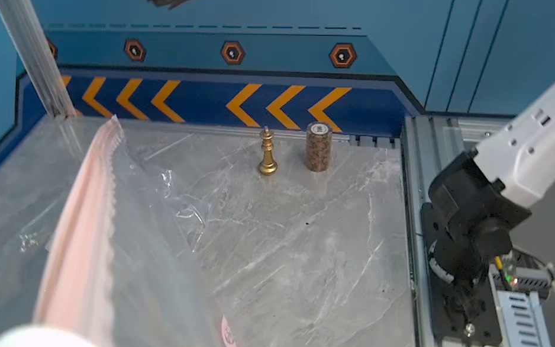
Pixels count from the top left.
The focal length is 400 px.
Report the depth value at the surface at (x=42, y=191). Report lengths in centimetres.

approximately 65.1 centimetres

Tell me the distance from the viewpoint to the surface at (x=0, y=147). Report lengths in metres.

approximately 0.730 metres

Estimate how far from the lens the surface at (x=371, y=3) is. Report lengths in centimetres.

approximately 65.5 centimetres

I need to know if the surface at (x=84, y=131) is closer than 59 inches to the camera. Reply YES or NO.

YES

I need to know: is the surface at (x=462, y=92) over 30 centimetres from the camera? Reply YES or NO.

YES

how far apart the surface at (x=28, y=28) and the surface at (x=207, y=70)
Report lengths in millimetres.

approximately 353 millimetres

